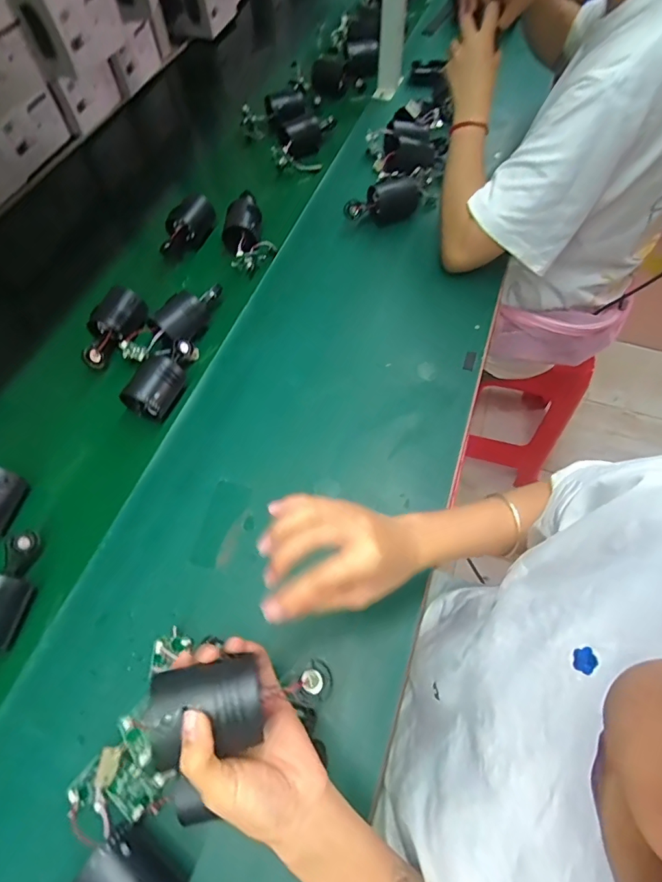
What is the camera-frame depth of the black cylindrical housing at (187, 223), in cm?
72.5
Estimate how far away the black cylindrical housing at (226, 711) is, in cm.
28.1
